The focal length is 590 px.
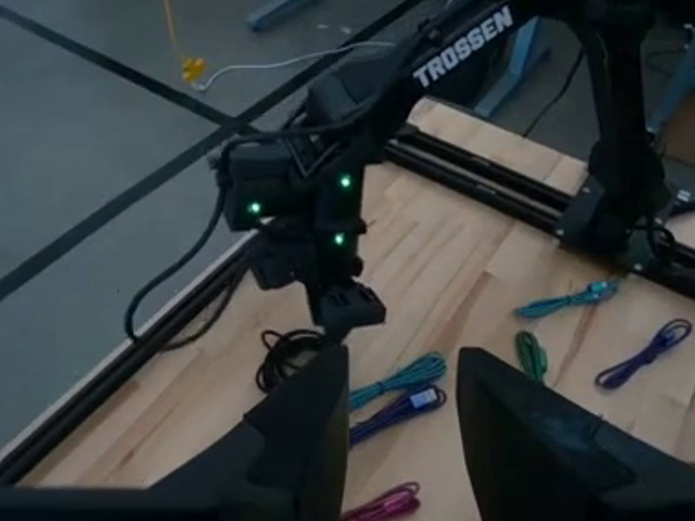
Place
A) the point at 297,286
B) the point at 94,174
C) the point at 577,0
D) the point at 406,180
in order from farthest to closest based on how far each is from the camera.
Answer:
the point at 94,174 > the point at 406,180 > the point at 297,286 > the point at 577,0

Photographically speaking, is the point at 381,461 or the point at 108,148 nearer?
the point at 381,461

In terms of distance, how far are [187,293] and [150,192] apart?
1.518 meters

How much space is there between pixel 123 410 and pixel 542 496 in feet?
2.037

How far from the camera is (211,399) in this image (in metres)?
0.632

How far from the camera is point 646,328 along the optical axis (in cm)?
72.9

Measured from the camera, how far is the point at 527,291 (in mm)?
760

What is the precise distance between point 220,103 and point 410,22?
117.6 centimetres

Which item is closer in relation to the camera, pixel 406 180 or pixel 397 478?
pixel 397 478

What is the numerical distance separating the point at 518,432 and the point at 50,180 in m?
2.344

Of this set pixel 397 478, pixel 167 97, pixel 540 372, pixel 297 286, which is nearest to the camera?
pixel 397 478

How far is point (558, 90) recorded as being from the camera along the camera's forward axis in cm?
273.4

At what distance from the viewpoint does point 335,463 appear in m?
0.087

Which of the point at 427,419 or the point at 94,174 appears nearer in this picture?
the point at 427,419

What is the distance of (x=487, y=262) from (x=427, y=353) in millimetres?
179

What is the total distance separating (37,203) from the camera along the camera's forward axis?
2.049 meters

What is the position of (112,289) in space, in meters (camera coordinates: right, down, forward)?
(-0.715, 0.090, 1.809)

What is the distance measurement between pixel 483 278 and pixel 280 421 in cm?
72.1

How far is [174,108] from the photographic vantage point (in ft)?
8.055

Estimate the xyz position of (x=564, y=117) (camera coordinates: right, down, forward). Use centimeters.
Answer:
(95.2, -62.5, 259.6)

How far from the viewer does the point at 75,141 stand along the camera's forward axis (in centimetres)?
228.3

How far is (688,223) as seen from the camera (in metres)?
0.853

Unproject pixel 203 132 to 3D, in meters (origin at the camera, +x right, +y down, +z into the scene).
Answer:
(-0.566, -0.504, 2.362)
